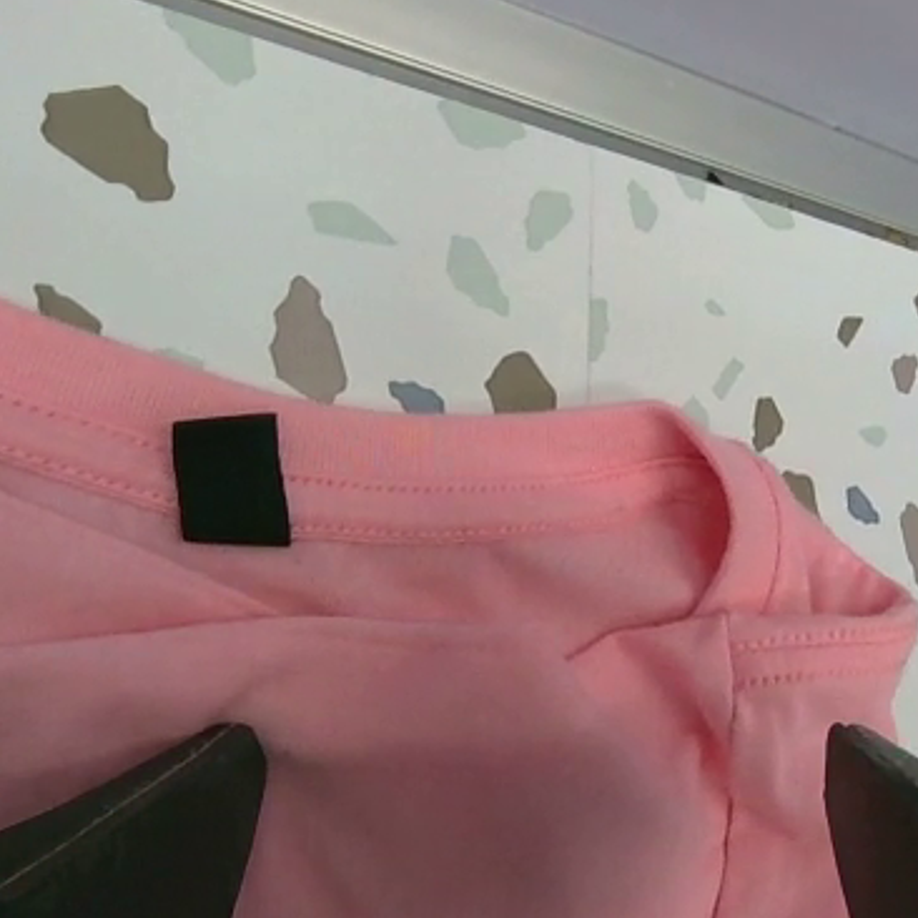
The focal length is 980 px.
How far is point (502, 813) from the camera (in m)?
0.17
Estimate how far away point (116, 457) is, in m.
0.14
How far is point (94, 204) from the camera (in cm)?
14.2
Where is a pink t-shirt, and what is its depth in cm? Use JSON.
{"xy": [525, 728], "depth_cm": 16.6}
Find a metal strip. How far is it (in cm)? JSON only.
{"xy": [776, 139], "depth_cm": 22.1}
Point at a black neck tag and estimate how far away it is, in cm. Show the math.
Location: (232, 477)
Edge pixels: (222, 418), (237, 545)
Apparent size = √((237 - 222)² + (545 - 418)²) = 128 px
Real size ≈ 1.9 cm
Distance from the camera = focal length · real size / apparent size = 980 · 1.9 / 128 = 14.5 cm
